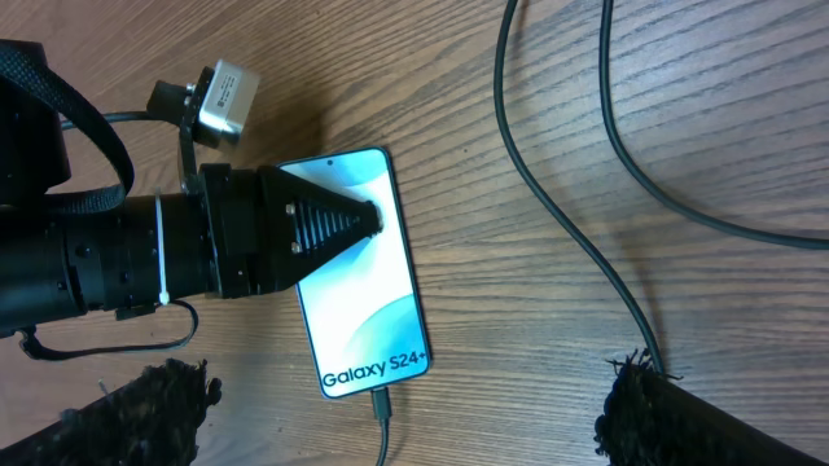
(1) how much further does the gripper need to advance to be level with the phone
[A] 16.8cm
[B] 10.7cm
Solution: A
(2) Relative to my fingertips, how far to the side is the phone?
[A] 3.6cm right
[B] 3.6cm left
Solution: B
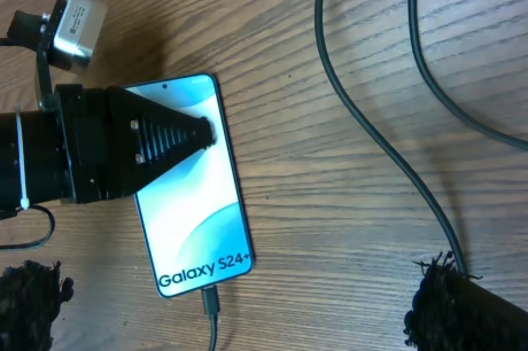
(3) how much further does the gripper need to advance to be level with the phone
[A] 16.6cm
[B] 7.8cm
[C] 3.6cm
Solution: A
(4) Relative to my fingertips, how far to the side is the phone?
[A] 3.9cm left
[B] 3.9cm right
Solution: A
